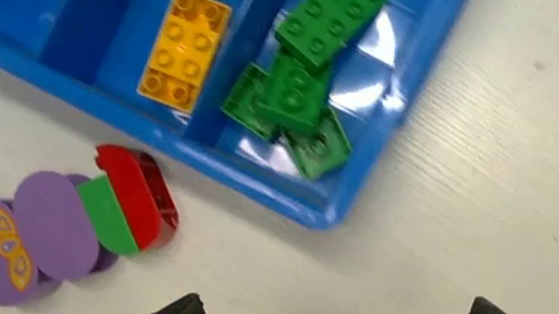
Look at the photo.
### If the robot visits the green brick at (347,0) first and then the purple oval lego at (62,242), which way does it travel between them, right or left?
Left

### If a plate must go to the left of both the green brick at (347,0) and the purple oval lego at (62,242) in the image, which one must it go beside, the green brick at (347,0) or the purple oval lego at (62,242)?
The purple oval lego

